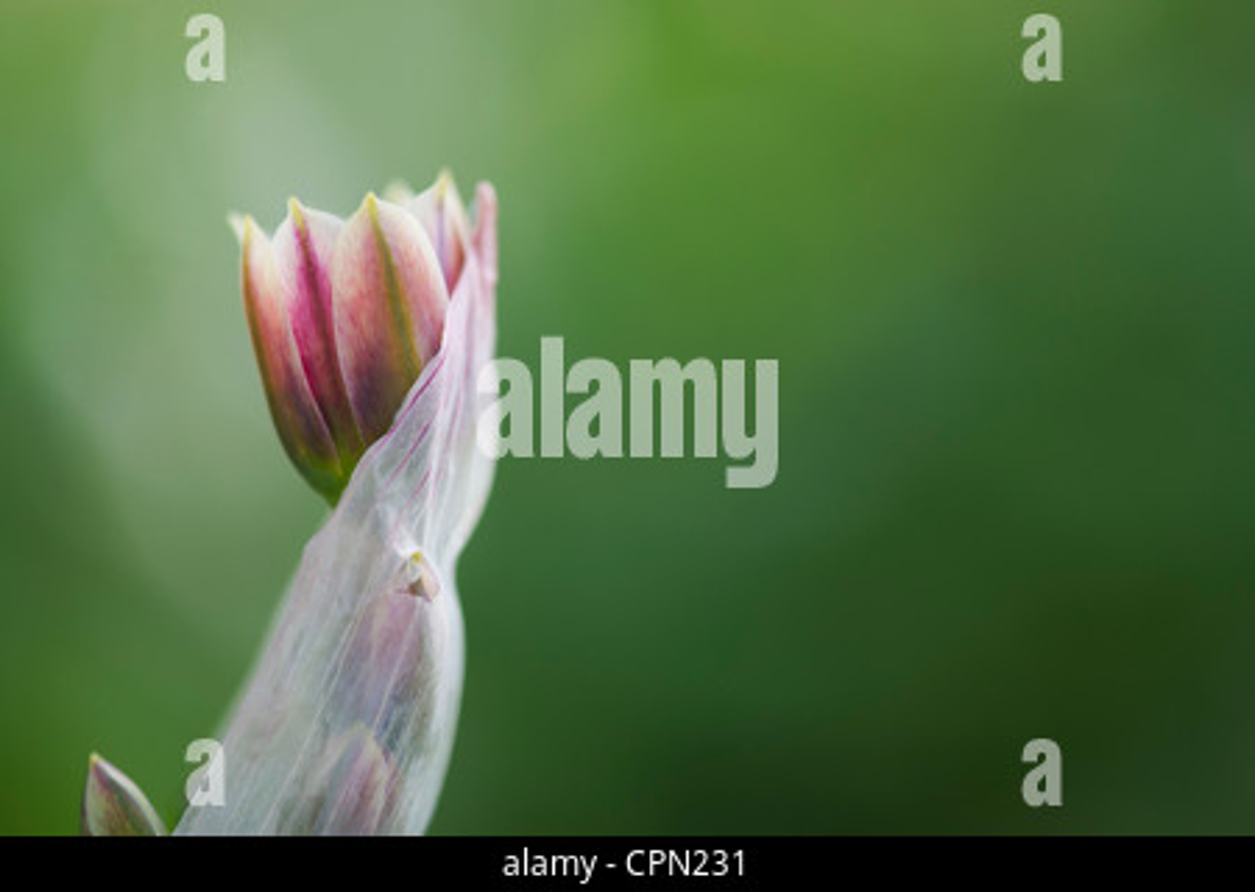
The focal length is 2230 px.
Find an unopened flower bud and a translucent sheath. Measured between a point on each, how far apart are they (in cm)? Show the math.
Unopened flower bud: pixel (350, 319), depth: about 11.4 cm
Translucent sheath: pixel (377, 611), depth: about 11.4 cm
Difference in the image plane: about 1.5 cm
Depth difference = 11.4 - 11.4 = 0.0 cm
Distance = sqrt(difference in the image plane^2 + depth difference^2) = sqrt(1.5^2 + 0.0^2) = 1.5 cm
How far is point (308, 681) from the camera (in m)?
0.115
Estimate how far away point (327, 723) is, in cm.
11.5
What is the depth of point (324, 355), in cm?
11.5
